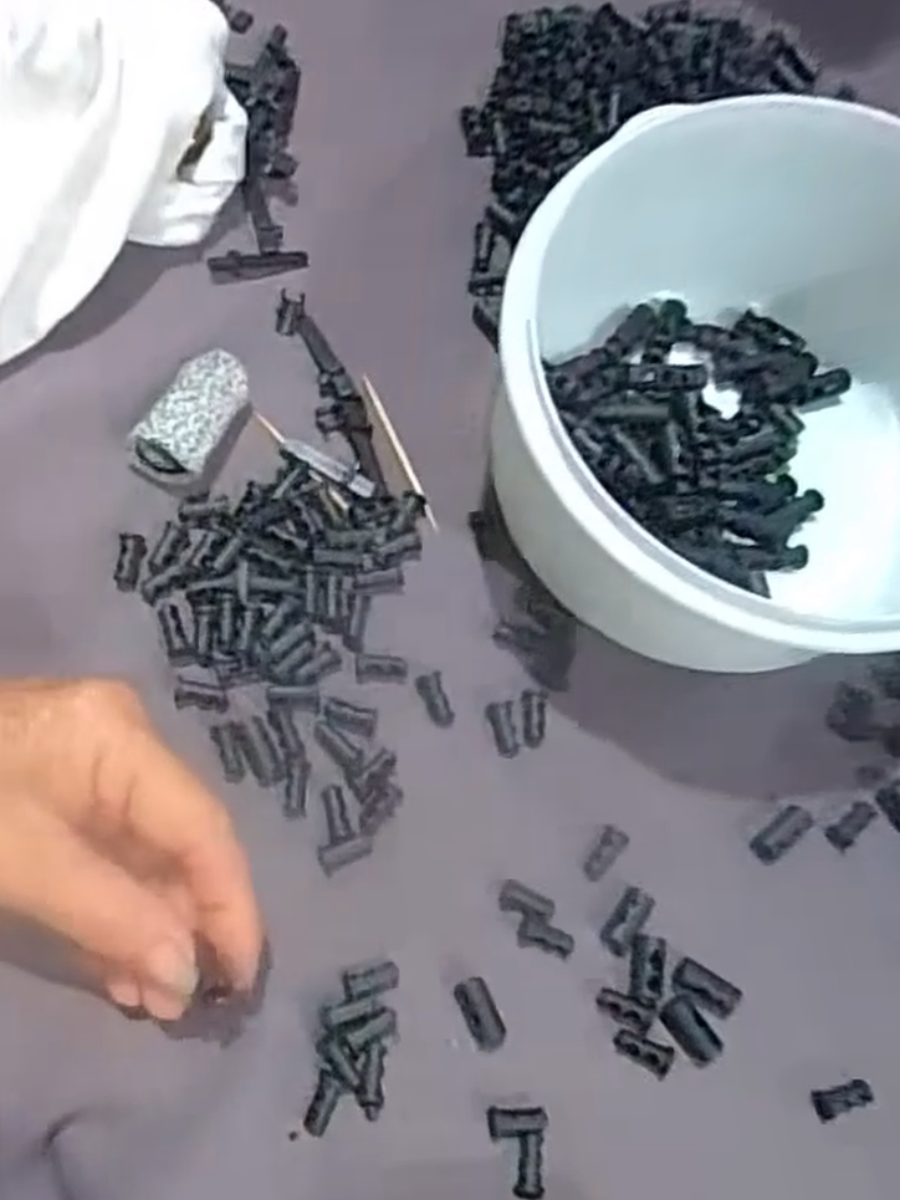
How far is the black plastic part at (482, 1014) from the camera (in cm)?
27.8
